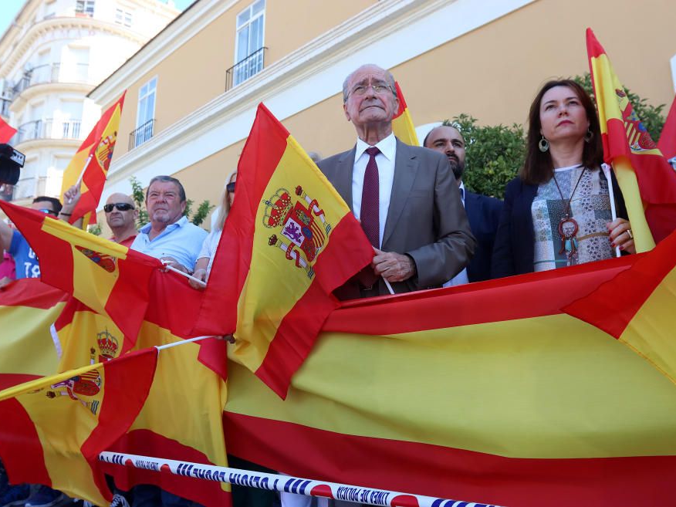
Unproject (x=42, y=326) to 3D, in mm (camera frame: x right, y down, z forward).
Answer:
(-1972, 485, 4115)

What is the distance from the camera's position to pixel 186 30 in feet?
51.4

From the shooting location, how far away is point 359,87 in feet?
9.76

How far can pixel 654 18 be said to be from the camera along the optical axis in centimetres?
633

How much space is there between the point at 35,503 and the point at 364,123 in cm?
309

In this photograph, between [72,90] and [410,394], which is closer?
[410,394]

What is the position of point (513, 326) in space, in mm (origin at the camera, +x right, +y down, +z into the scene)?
(581, 240, 2006)

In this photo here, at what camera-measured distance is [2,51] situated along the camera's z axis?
3758cm

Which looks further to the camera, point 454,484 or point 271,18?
point 271,18

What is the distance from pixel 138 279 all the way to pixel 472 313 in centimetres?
197

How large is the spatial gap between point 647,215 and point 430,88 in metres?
6.78

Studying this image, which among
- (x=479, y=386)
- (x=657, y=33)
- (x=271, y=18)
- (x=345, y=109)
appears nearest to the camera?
(x=479, y=386)

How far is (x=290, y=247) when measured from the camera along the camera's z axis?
8.18 ft

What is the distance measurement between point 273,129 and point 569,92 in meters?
1.36

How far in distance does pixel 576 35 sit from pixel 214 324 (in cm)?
627

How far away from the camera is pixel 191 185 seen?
1424cm

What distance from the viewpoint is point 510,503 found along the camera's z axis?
190cm

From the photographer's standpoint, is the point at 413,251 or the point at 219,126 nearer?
the point at 413,251

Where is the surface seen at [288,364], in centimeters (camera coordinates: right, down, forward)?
(-20, 45, 250)

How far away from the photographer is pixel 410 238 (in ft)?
8.79

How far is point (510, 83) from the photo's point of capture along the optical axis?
25.2 feet

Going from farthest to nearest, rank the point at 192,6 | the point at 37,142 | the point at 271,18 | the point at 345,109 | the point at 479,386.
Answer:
the point at 37,142 → the point at 192,6 → the point at 271,18 → the point at 345,109 → the point at 479,386

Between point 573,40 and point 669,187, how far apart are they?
534 centimetres
